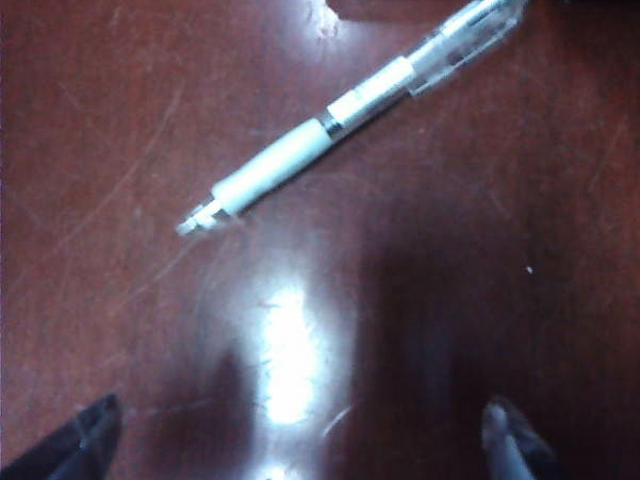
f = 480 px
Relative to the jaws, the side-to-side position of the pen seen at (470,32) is forty-eight millimetres right.
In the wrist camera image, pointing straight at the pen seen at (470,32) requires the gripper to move up.
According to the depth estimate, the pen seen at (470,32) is one hundred sixty millimetres from the camera.
